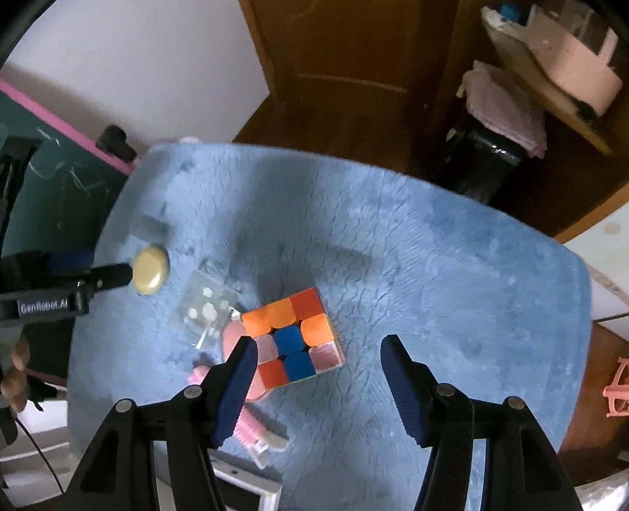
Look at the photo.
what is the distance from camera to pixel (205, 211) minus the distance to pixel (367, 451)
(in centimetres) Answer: 9.3 cm behind.
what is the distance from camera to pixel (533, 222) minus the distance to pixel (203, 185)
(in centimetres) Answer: 27.4 cm behind.
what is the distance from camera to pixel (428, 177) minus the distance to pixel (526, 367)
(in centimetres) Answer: 79.6 cm behind.
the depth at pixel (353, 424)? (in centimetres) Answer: It's about 17.3 cm away.
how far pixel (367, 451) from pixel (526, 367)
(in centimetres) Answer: Roughly 16.9 cm in a straight line.
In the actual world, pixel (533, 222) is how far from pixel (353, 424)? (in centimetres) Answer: I'd say 75.9 cm.
